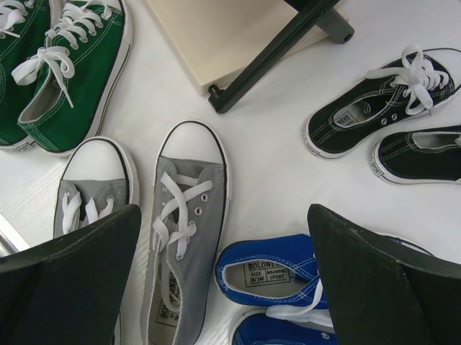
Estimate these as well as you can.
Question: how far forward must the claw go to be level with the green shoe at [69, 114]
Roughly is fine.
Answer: 17 centimeters.

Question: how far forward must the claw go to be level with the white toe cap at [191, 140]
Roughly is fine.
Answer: 15 centimeters.

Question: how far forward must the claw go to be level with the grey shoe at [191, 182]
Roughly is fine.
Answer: 10 centimeters.

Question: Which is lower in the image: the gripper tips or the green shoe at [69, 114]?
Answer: The gripper tips.

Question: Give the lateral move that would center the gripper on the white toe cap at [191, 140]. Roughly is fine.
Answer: 4 centimeters to the left.

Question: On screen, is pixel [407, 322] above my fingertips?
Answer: No.

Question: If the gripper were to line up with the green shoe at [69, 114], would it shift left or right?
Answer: Left.

